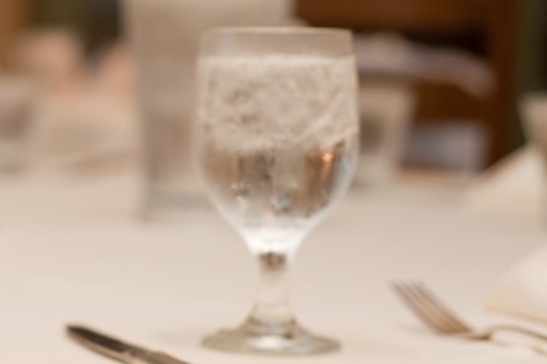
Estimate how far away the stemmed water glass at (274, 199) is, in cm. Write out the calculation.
Edges: (276, 26), (276, 355)
Physical size: about 16.5 cm
Size in pixels = 355 - 26 = 329 px
Focal length: about 2830 px
Depth = focal length * physical size / size in pixels = 2830 * 16.5 / 329 = 141.9 cm
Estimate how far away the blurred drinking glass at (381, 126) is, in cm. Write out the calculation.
Edges: (388, 80), (382, 186)
Physical size: about 8.6 cm
Size in pixels = sqrt((388 - 382)^2 + (186 - 80)^2) = 106 px
Depth = focal length * physical size / size in pixels = 2830 * 8.6 / 106 = 229.6 cm
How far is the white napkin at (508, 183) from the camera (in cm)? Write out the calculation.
Edges: (462, 194), (544, 194)
Physical size: about 6.1 cm
Size in pixels = 544 - 462 = 82 px
Depth = focal length * physical size / size in pixels = 2830 * 6.1 / 82 = 210.5 cm
